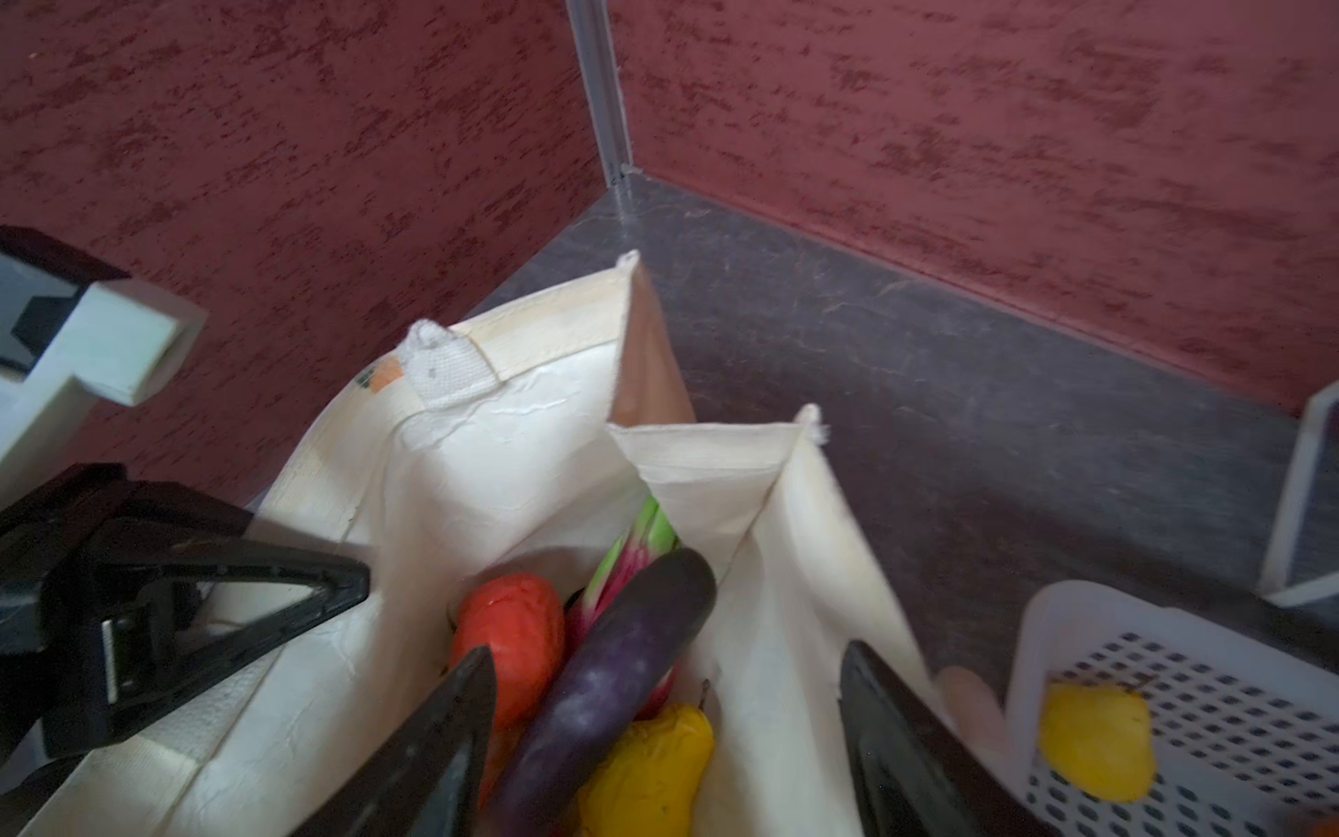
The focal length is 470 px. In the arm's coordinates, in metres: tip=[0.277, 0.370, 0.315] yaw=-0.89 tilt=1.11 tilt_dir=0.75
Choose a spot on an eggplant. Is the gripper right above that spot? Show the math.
Eggplant: at (648, 626)
Going straight down, the gripper lands at: (715, 741)
Gap right in the image ≈ -0.029 m
Gap up in the image ≈ 0.045 m
Image right, in the arm's axes = (cos(yaw), sin(yaw)) = (cos(-0.89), sin(-0.89)) = (0.629, -0.777)
Image up, in the arm's axes = (-sin(yaw), cos(yaw)) = (0.777, 0.629)
Move = gap right * image right + gap up * image up = -0.029 * (0.629, -0.777) + 0.045 * (0.777, 0.629) = (0.017, 0.051) m
New position = tip + move = (0.277, 0.370) + (0.017, 0.051) = (0.294, 0.421) m
Length of the move = sqrt(0.017^2 + 0.051^2) = 0.054 m
Lined up (within 0.02 m)? 0.054 >= 0.02, so no
